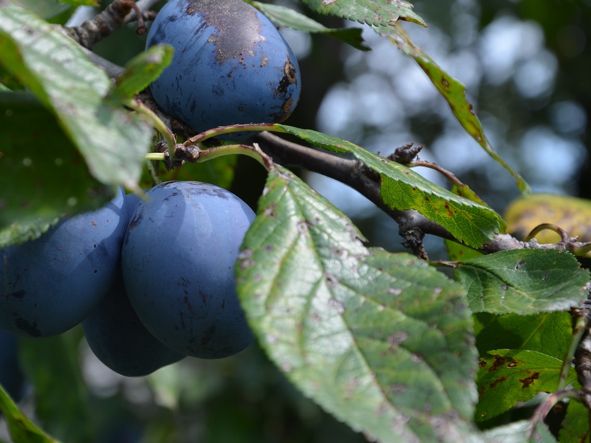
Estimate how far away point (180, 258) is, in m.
0.372
